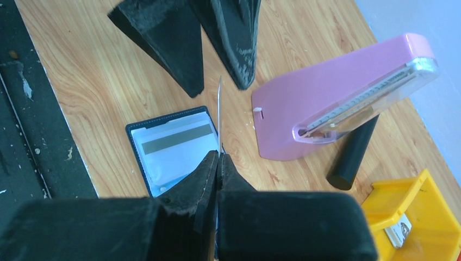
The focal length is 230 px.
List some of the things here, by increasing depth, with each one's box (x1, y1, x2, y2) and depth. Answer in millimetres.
1. black card holder: [126, 105, 211, 197]; 268 mm
2. black cylinder: [327, 115, 379, 190]; 349 mm
3. yellow plastic bin: [362, 170, 461, 261]; 377 mm
4. small white box: [384, 214, 412, 248]; 387 mm

